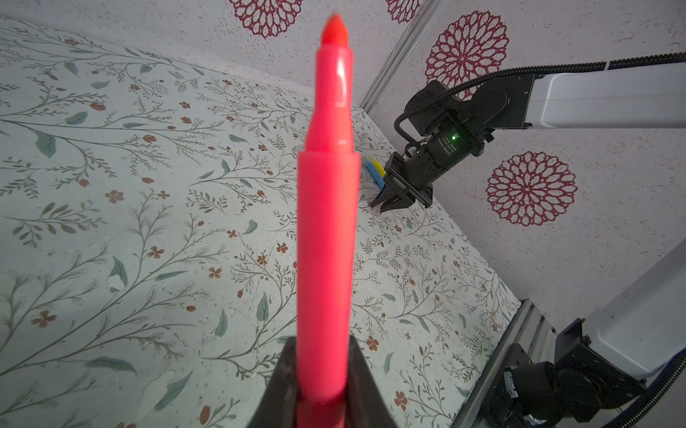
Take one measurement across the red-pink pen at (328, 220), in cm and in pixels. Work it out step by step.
Real size ≈ 1.4 cm
Endpoints: (297, 220), (355, 221)
Apparent size = √((355 - 297)² + (221 - 220)²) = 58 px
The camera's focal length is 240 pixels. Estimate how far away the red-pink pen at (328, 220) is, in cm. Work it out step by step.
Depth = focal length × real size / apparent size = 240 × 1.4 / 58 = 5.8 cm
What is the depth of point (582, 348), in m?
0.300
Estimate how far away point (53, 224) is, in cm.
22.6
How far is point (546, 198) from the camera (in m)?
0.564
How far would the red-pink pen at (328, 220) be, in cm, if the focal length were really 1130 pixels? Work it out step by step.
Depth = focal length × real size / apparent size = 1130 × 1.4 / 58 = 27.3 cm
